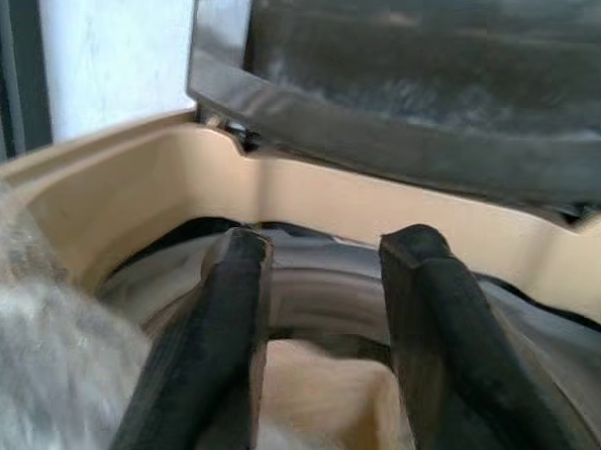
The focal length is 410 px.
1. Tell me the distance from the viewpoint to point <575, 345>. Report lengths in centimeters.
It's 36.0 centimeters away.
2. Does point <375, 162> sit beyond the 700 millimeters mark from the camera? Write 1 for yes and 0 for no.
0
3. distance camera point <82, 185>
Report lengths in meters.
Close to 0.270 meters.
